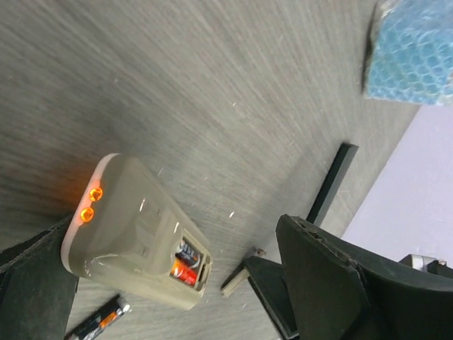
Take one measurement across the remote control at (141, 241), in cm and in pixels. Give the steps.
Physical size: about 4.5 cm
Endpoints: (125, 291), (161, 184)
Size in pixels = sqrt((161 - 125)^2 + (291 - 184)^2) = 113 px
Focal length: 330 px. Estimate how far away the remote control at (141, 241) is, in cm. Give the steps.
Depth = focal length * physical size / size in pixels = 330 * 4.5 / 113 = 13.1 cm
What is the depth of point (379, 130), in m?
0.505
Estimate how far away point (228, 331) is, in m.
0.397
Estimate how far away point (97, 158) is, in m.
0.143
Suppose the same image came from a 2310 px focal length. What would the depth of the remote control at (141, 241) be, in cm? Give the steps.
Depth = focal length * physical size / size in pixels = 2310 * 4.5 / 113 = 92.0 cm
